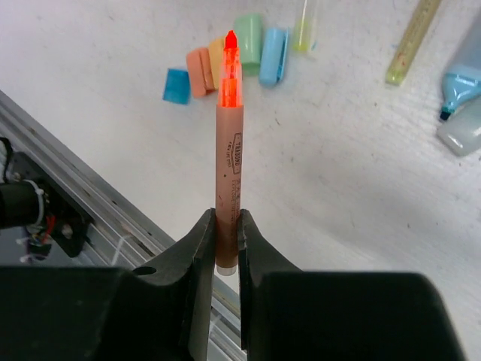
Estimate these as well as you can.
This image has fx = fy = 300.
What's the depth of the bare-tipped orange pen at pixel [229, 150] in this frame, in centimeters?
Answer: ~12.1 cm
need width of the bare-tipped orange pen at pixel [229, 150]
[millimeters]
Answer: ~11 mm
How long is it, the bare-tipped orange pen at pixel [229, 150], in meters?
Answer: ~0.106 m
